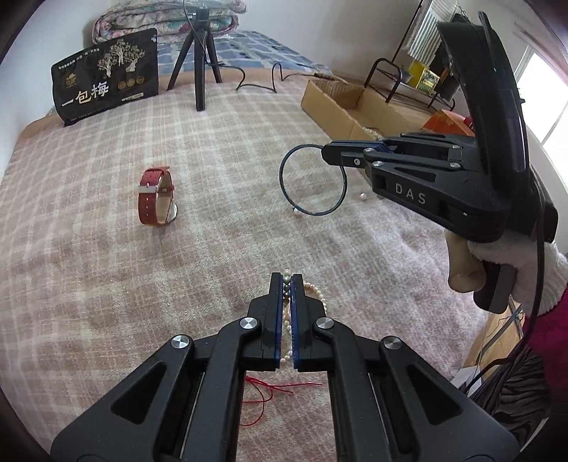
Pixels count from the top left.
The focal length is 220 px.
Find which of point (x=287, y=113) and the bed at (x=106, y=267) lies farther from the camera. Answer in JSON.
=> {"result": "point (x=287, y=113)"}
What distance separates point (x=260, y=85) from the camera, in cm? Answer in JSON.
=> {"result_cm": 42.5}
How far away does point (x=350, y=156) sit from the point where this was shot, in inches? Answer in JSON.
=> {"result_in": 6.2}
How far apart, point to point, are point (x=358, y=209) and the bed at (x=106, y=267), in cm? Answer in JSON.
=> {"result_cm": 30.0}
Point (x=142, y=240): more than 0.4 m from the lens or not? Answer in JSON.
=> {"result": false}
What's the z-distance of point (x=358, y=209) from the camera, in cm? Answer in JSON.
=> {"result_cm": 27.3}
